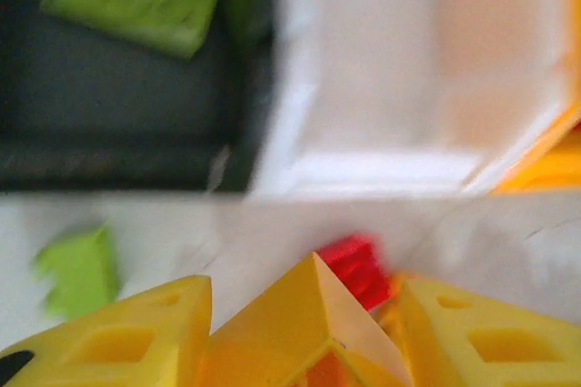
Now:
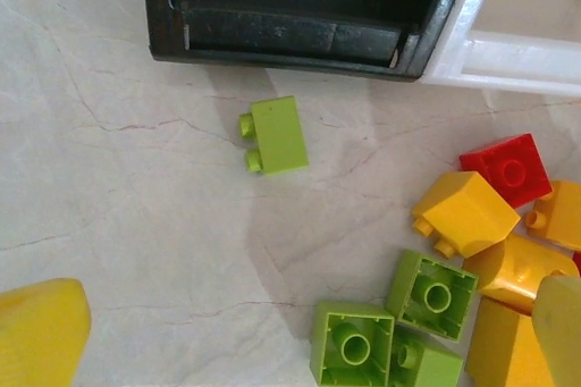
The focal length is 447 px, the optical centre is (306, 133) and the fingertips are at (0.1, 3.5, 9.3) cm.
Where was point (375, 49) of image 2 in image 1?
[188, 171]
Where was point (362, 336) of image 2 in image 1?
out of view
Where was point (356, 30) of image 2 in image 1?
[161, 156]
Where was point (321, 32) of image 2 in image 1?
[121, 160]
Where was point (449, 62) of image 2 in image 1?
[278, 179]
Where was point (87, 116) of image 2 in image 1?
out of view
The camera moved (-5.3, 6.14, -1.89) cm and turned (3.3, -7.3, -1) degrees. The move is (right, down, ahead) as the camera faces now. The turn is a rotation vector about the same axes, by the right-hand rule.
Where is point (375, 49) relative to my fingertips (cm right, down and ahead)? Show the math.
Same point in image 1: (188, 171)
Lens distortion: small
Corrected for the turn = (188, 171) rotated by (-3.3, 7.3, 1) degrees = (246, 194)
Disparity in y = 194 - 49 = 145 px
Pixels from centre = 194 - 133 = 61 px
Depth = (focal length · move down - pixels from centre · move ahead) / disparity = (447 · 6.14 - 61 · (-1.89)) / 145 = (2744.58 - (-115.29)) / 145 = 2859.87 / 145 = 19.7 cm
Right of the camera = (x - centre x) · depth / focal length = (375 - 306) · 19.7 / 447 = 3.0 cm
Down from the camera = (y - centre y) · depth / focal length = (49 - 133) · 19.7 / 447 = -3.7 cm
Offset = (right, down, depth) - fingertips = (3.0, -3.7, 19.7) - (0.1, 3.5, 9.3) = (2.9, -7.2, 10.4) cm
If I closed now, would that point be between the fingertips? no
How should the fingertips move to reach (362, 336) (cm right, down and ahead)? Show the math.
Same point in image 1: out of view, so can't triangulate
Estimated depth ≈ 19.5 cm
Right of the camera = (x - centre x) · depth / focal length = (362 - 306) · 19.5 / 447 = 2.4 cm
Down from the camera = (y - centre y) · depth / focal length = (336 - 133) · 19.5 / 447 = 8.9 cm
Offset = (right, down, depth) - fingertips = (2.4, 8.9, 19.5) - (0.1, 3.5, 9.3) = (2.3, 5.4, 10.2) cm
If I closed now, would that point be between the fingertips? no
